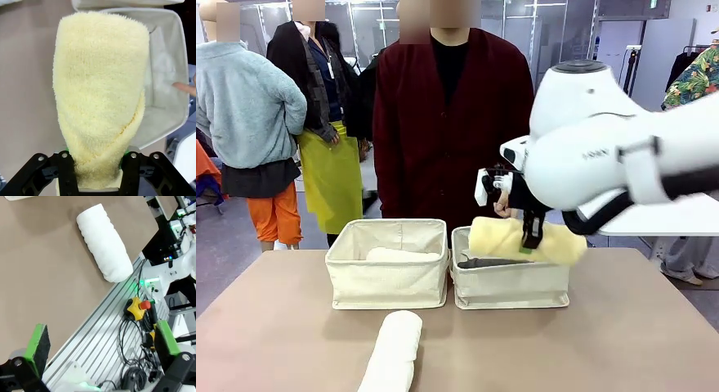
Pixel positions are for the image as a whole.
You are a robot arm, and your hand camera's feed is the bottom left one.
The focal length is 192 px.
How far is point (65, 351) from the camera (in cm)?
52.5
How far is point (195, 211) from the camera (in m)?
1.787
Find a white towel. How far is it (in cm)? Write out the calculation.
Position in the image: (104, 242)
Endpoints: (86, 210), (124, 280)
Size in pixels = sqrt((124 - 86)^2 + (280 - 210)^2) = 80 px
True size: about 20.6 cm
Distance = focal length * true size / size in pixels = 192 * 20.6 / 80 = 49.4 cm
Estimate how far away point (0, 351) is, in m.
0.265
